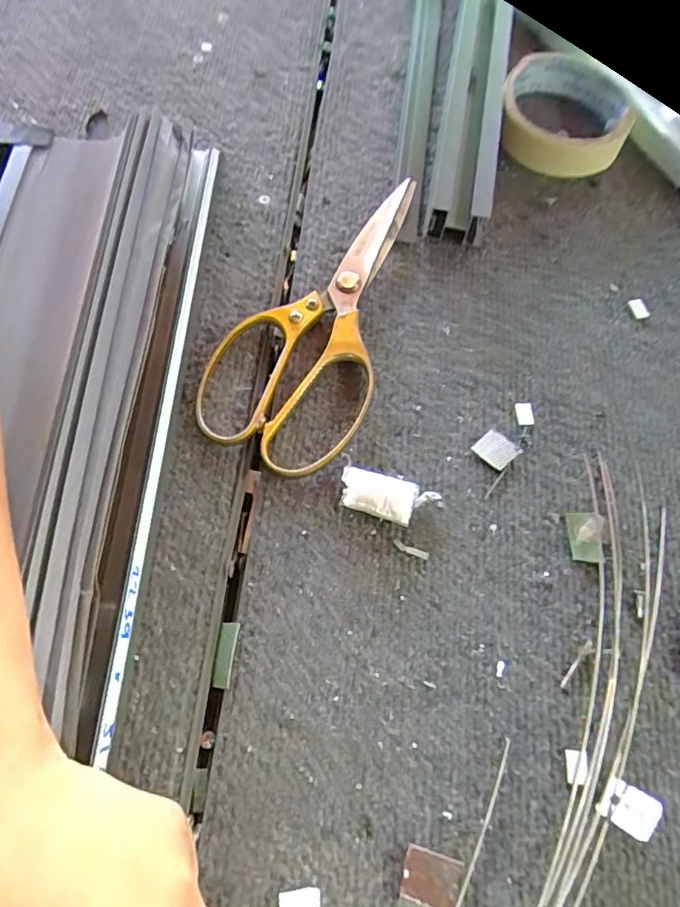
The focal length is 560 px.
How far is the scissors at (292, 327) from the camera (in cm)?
30.9
